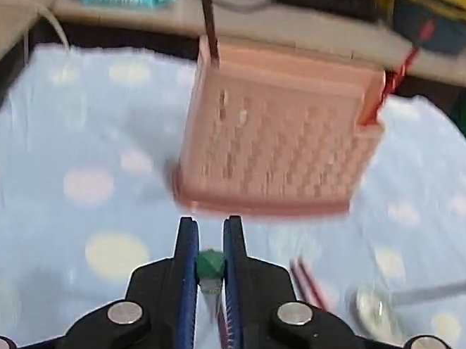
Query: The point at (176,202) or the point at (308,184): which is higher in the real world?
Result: The point at (308,184) is higher.
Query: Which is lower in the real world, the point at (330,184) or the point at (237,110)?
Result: The point at (330,184) is lower.
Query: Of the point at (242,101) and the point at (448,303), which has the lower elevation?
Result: The point at (448,303) is lower.
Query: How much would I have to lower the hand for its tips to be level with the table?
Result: The drop is 0.195 m.
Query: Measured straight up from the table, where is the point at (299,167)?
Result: It's 0.059 m up.
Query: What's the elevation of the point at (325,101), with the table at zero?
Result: Its height is 0.129 m.
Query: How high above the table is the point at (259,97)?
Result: Its height is 0.126 m.
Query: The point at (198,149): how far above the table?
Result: Its height is 0.066 m.
